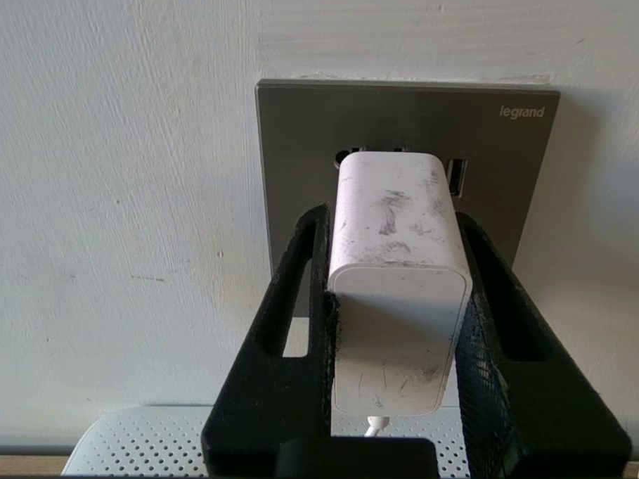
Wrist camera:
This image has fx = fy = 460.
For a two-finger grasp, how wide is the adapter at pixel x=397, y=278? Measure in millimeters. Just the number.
30

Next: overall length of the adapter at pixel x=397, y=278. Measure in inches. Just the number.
2.7

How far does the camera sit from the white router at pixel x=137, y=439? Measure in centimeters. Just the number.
20.2

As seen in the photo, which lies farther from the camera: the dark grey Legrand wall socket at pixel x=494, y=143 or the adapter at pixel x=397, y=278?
dark grey Legrand wall socket

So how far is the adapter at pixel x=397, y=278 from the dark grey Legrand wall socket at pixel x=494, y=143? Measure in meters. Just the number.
0.068

